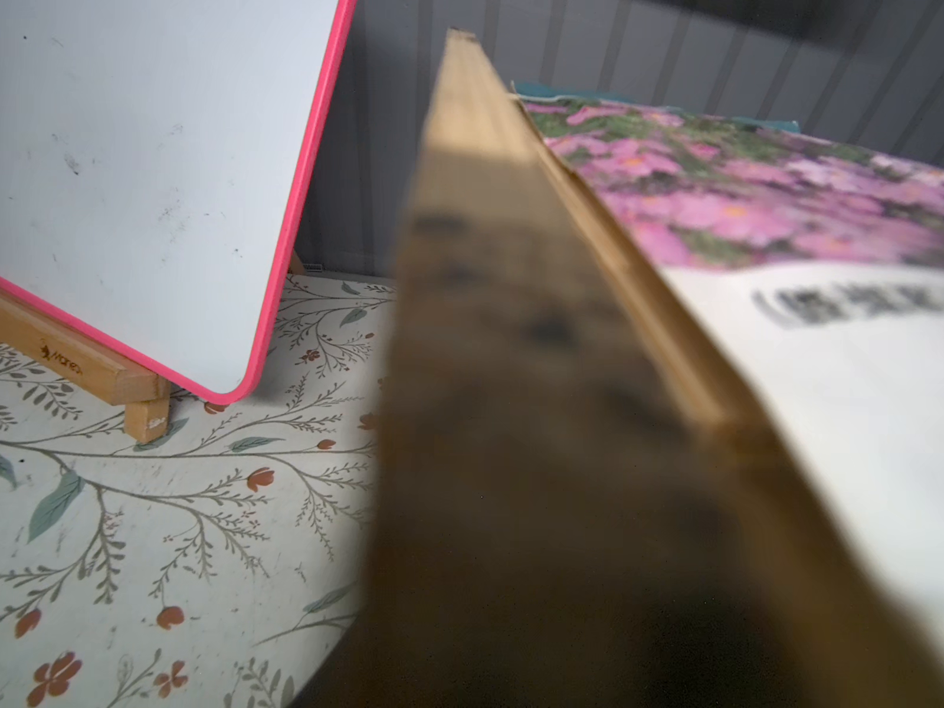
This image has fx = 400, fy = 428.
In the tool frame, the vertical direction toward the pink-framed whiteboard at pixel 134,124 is up.
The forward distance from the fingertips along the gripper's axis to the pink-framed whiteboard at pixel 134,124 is 19.2 cm.
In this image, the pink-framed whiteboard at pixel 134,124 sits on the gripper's left.
